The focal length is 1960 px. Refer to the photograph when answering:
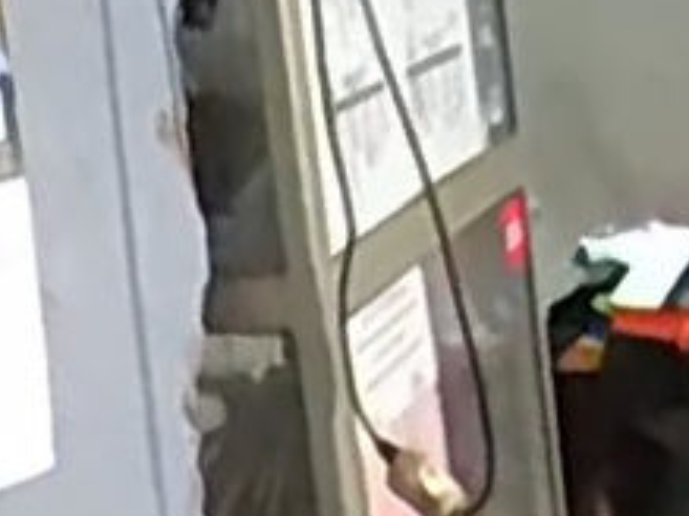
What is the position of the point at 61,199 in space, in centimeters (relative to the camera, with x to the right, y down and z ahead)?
(-21.5, -4.4, 147.9)

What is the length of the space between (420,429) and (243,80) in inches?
14.49

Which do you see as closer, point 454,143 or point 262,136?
point 262,136

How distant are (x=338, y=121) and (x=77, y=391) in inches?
13.22

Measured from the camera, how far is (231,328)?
5.726 feet

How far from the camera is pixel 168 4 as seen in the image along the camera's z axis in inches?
62.00

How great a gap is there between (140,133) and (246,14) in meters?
0.161

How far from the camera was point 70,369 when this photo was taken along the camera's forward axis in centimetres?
150.3

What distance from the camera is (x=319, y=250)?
167.8cm

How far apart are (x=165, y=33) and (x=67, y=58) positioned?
128 millimetres

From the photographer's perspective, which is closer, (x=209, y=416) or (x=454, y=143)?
(x=209, y=416)

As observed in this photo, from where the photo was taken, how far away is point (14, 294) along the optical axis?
3.916 feet

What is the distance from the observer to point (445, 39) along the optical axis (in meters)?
1.920

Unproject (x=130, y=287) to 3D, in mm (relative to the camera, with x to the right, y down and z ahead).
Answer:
(-168, 23, 1537)

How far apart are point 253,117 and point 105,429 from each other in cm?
31.0

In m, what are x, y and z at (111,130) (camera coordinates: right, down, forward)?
(-0.179, -0.098, 1.500)

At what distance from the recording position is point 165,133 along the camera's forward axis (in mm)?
1573

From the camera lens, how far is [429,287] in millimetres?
1990

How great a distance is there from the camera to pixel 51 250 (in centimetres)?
148.1

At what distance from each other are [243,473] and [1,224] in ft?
2.053
